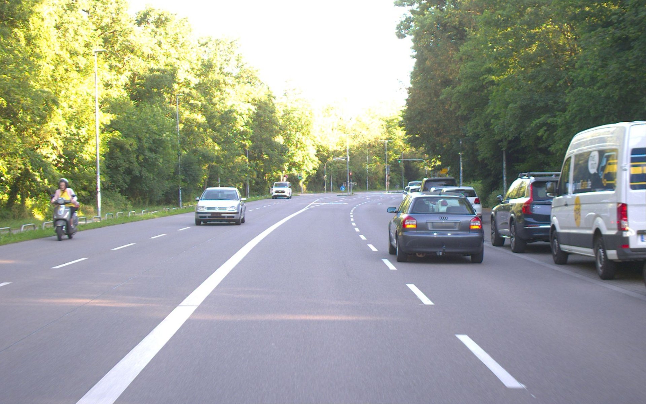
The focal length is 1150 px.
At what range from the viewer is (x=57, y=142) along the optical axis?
161 ft

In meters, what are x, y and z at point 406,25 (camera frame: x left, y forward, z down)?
(-5.66, 76.31, -11.34)

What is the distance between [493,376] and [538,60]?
35.6 metres

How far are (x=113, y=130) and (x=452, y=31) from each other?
2195 centimetres

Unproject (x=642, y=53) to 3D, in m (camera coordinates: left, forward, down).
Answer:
(-7.94, 28.47, -3.56)

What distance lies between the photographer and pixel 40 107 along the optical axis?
47339 mm

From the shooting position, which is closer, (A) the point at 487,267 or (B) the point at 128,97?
(A) the point at 487,267

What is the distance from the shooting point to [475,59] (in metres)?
56.7

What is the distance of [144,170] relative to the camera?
251 ft

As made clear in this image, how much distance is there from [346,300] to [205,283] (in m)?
3.07

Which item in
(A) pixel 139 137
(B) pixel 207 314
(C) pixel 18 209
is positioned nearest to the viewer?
(B) pixel 207 314

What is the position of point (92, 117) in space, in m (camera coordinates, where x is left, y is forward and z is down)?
(11.82, 59.73, -4.14)

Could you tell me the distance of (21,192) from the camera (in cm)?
4921

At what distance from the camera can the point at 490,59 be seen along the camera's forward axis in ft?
186

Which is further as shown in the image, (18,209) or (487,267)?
(18,209)

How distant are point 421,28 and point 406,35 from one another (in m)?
1.29

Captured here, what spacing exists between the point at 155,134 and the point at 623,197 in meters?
57.8

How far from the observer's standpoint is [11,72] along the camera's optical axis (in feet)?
157

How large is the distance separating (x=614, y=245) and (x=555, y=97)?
2455cm

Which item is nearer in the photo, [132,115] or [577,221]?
[577,221]

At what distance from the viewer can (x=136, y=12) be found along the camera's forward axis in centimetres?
7995

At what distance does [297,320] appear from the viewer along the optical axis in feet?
42.3

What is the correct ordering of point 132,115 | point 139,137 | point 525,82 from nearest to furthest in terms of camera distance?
point 525,82 < point 139,137 < point 132,115
